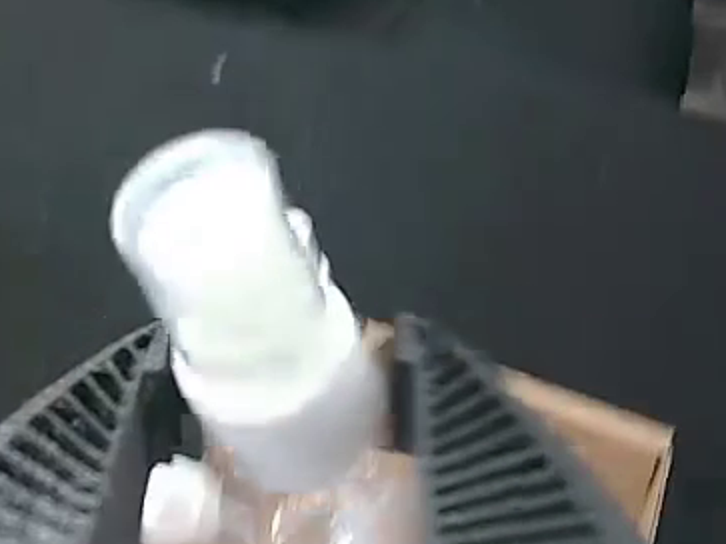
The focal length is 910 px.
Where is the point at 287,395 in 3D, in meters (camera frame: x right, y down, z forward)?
(-0.009, 0.015, 0.113)

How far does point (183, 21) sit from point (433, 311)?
0.27 metres

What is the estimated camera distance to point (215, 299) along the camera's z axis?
10.2 centimetres

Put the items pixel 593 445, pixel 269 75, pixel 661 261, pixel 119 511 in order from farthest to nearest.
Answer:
1. pixel 269 75
2. pixel 661 261
3. pixel 593 445
4. pixel 119 511

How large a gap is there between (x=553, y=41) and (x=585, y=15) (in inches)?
1.86

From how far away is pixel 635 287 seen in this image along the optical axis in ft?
1.44

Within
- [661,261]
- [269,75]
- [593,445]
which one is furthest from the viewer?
[269,75]

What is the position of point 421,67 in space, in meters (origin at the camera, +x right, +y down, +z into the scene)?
(0.034, -0.120, 0.528)

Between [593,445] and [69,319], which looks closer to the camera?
[593,445]

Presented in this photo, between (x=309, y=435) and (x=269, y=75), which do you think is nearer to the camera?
(x=309, y=435)

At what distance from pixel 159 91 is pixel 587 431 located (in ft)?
1.05

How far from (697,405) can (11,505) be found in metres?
0.36

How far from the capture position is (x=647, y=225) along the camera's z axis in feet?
1.49

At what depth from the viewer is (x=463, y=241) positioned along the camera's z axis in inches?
18.04

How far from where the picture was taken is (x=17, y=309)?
0.46m

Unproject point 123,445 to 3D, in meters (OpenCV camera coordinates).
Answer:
(-0.027, 0.019, 0.102)

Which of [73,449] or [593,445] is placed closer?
[73,449]

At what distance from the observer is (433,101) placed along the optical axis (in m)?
0.51

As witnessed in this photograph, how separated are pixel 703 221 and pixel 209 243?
0.40 metres

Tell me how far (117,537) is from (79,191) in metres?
0.43

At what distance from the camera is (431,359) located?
0.385 feet

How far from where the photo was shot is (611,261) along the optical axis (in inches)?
17.57

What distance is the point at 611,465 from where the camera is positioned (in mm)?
357
